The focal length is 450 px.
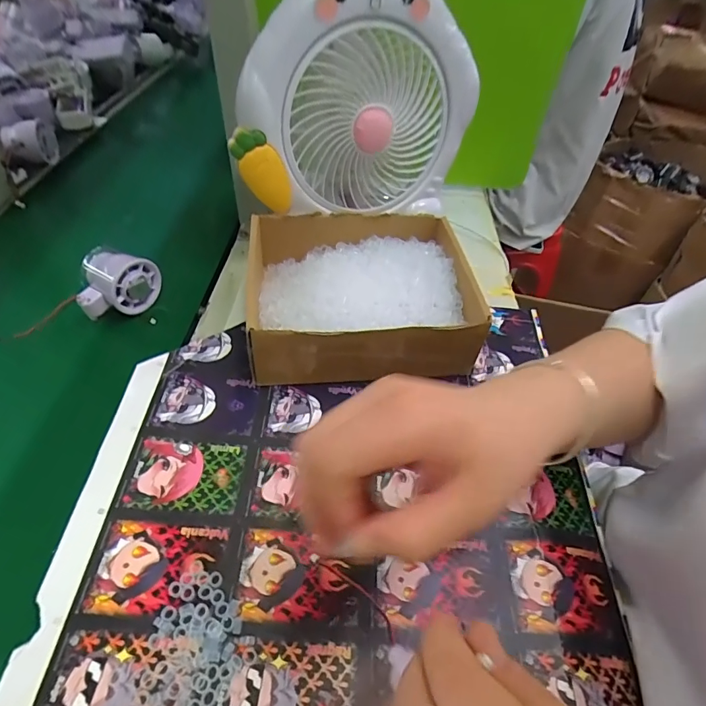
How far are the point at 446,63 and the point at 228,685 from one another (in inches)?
22.49

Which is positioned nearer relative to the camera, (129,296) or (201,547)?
(201,547)

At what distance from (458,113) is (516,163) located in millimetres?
655

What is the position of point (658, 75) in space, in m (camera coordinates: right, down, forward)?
(1.055, -0.960, 1.548)

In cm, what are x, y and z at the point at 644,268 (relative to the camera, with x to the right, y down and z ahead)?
(86.9, -25.0, 133.2)

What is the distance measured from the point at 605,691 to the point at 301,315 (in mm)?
338

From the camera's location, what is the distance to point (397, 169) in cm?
50.9

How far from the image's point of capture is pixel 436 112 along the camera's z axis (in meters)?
0.497

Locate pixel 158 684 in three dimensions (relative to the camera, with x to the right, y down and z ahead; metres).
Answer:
(-0.111, 0.190, 0.257)

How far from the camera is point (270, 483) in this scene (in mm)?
344

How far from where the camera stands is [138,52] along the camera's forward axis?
0.852m

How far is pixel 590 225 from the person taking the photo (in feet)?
4.326

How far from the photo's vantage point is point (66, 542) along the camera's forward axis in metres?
0.305

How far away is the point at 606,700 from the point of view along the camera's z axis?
0.267 m

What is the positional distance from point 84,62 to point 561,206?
1.015 meters

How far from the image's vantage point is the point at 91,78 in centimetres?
76.2

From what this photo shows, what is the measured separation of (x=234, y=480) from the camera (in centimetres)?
34.4

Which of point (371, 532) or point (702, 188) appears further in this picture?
point (702, 188)

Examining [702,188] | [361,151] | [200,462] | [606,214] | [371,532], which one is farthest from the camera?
[702,188]

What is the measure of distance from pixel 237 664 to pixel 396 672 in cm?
10.4

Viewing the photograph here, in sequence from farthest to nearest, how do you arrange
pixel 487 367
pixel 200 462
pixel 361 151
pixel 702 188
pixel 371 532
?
pixel 702 188
pixel 361 151
pixel 487 367
pixel 200 462
pixel 371 532

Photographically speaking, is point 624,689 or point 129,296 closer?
point 624,689

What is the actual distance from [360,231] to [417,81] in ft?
0.627
